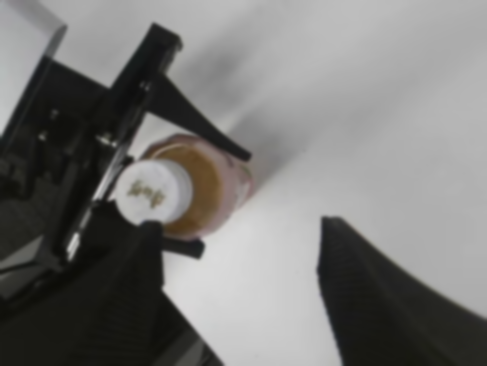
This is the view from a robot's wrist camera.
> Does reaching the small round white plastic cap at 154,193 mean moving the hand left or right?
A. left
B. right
A.
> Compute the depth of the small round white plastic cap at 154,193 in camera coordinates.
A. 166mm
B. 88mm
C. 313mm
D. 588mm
A.
